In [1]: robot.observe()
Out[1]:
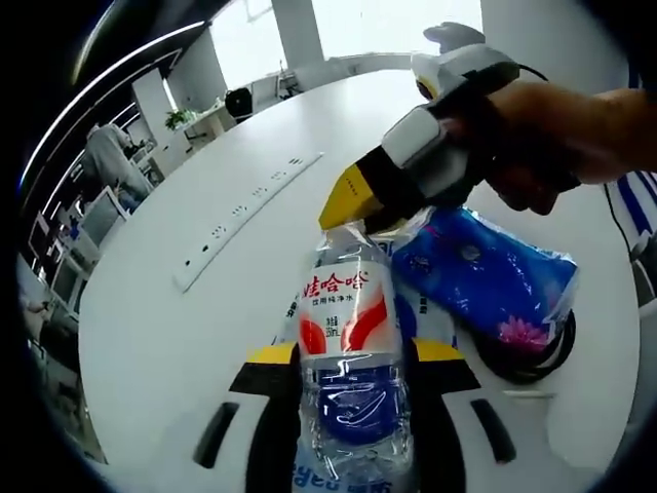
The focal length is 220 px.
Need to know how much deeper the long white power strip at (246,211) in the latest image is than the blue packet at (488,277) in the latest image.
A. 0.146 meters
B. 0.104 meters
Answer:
A. 0.146 meters
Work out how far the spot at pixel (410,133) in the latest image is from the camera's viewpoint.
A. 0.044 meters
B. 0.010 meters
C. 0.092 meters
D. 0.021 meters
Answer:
C. 0.092 meters
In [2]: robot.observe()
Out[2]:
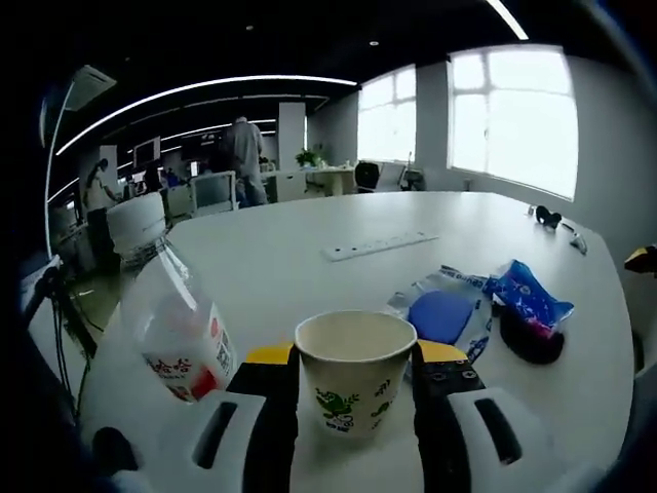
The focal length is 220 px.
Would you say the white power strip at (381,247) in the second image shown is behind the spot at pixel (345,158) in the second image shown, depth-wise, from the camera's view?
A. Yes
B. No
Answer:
B. No
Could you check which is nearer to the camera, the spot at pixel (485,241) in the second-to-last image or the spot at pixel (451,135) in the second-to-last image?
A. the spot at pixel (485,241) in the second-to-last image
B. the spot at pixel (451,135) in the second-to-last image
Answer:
B. the spot at pixel (451,135) in the second-to-last image
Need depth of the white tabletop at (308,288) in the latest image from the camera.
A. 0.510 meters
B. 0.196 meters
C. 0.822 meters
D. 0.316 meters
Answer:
D. 0.316 meters
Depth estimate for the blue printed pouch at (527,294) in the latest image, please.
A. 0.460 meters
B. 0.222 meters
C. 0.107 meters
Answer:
B. 0.222 meters
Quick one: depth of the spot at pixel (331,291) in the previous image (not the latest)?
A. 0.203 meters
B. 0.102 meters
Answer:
B. 0.102 meters
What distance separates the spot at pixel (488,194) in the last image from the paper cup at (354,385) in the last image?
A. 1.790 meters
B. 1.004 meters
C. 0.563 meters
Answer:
A. 1.790 meters
